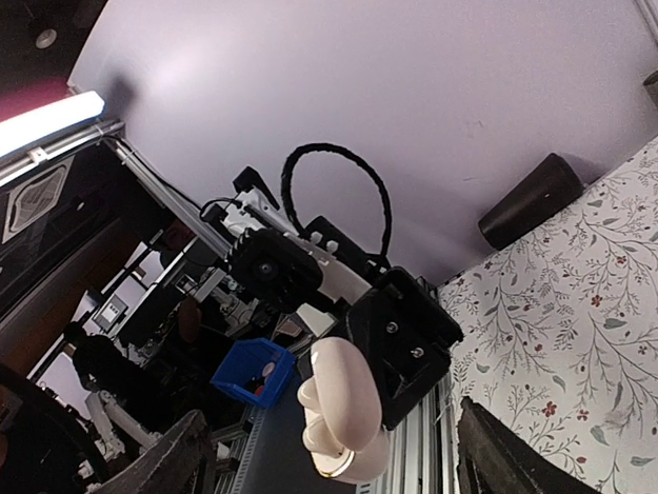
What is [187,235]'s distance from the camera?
91.6cm

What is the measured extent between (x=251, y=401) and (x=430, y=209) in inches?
24.55

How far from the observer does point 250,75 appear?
24.44 inches

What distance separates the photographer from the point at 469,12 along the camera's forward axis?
49.3 centimetres

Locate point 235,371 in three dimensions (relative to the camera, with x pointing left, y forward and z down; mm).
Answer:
(272, 977, 360)

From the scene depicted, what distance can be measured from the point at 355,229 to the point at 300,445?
0.46m

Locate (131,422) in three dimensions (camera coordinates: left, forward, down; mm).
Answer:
(583, 861, 518)

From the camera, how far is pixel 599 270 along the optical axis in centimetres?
41.8

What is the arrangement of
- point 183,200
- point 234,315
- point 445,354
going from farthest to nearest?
point 234,315 → point 183,200 → point 445,354

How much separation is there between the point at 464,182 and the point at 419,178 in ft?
0.30

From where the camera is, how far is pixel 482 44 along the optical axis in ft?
1.70

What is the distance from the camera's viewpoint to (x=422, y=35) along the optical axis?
532 mm

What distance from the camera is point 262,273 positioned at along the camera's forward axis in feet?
0.66

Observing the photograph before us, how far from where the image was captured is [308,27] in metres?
0.56

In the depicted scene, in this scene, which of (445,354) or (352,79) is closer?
(445,354)

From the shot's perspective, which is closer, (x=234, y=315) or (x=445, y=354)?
(x=445, y=354)

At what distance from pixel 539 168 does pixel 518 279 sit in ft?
0.70
